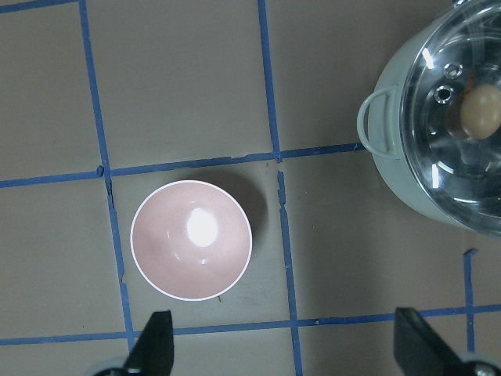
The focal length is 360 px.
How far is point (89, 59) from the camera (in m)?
0.491
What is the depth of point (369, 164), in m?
0.481
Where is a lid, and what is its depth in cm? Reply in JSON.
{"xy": [451, 98], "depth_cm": 41.6}
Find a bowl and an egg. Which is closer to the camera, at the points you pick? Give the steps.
Bowl: at (192, 235), depth ≈ 50.2 cm
Egg: at (481, 106), depth ≈ 38.9 cm
Compare the depths: 38.9 < 50.2
Answer: egg
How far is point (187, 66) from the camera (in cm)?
48.4
